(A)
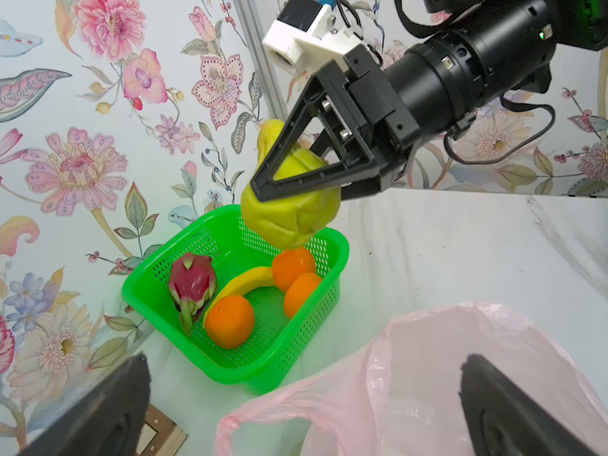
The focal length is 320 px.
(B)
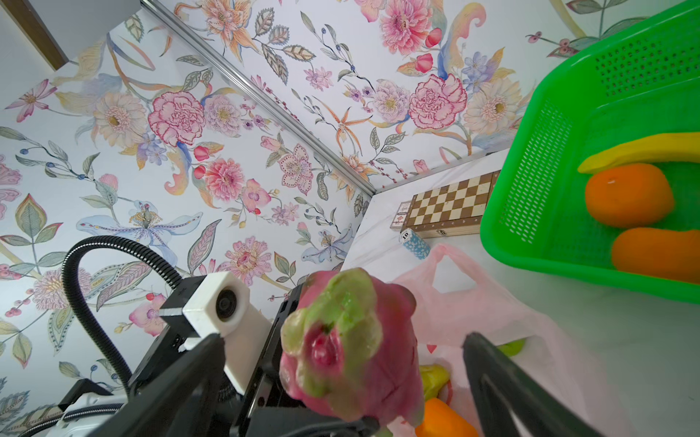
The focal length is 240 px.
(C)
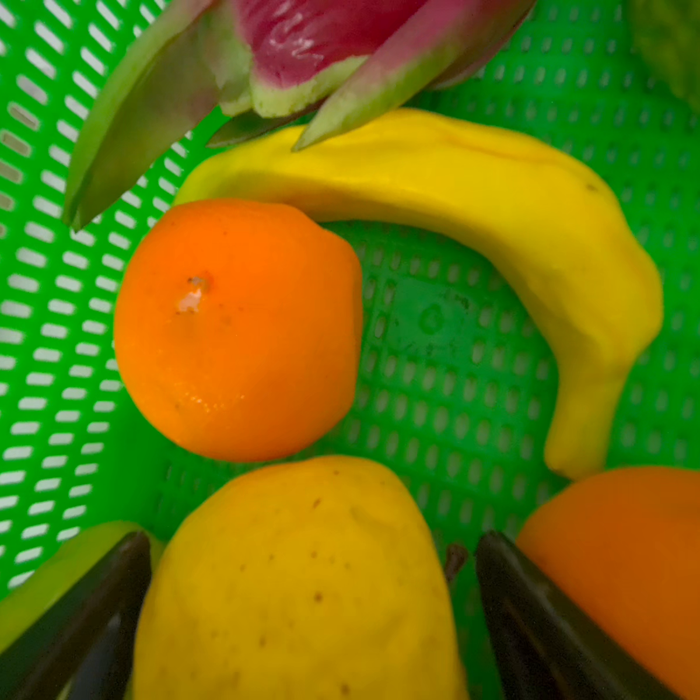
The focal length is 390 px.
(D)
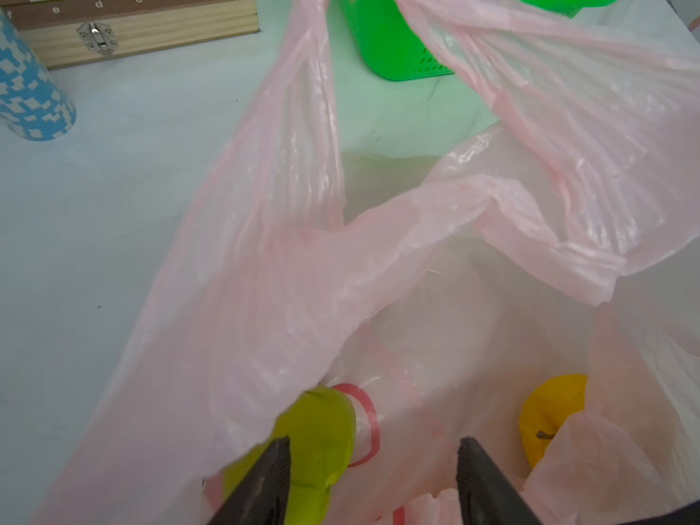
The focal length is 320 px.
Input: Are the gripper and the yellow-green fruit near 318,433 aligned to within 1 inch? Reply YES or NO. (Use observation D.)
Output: NO.
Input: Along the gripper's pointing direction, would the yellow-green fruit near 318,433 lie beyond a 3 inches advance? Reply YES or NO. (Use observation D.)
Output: NO.
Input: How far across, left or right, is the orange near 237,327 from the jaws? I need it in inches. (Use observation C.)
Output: 0.6 inches left.
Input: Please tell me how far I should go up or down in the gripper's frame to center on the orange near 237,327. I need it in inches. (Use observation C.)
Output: 1.8 inches up.
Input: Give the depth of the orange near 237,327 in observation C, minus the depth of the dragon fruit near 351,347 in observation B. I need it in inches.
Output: -1.0 inches.
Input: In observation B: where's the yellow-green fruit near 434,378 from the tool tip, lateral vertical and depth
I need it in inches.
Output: 5.7 inches right; 11.8 inches down; 6.3 inches forward.
